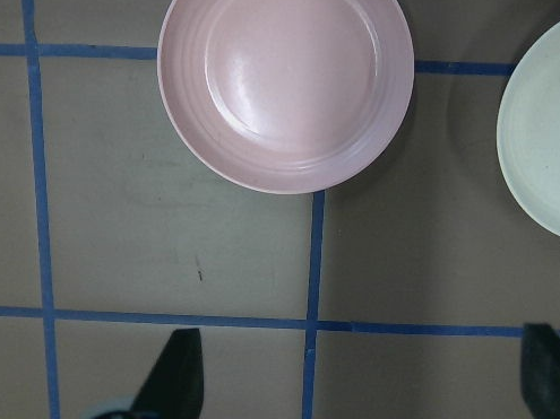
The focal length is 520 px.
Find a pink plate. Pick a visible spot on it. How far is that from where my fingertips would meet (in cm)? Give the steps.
Where the fingertips would meet: pixel (358, 337), depth ≈ 16.0 cm
Pink plate: pixel (285, 45), depth ≈ 43.1 cm
Ahead = object depth - fingertip depth = 43.1 - 16.0 = 27.1 cm
Right of the fingertips ≈ -4.0 cm
Down from the fingertips ≈ -14.2 cm
Distance = sqrt(ahead^2 + right^2 + down^2) = sqrt(27.1^2 + (-4.0)^2 + (-14.2)^2) = 30.9 cm
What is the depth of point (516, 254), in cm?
47.2
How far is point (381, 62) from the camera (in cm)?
43.1
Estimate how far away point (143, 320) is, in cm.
48.5
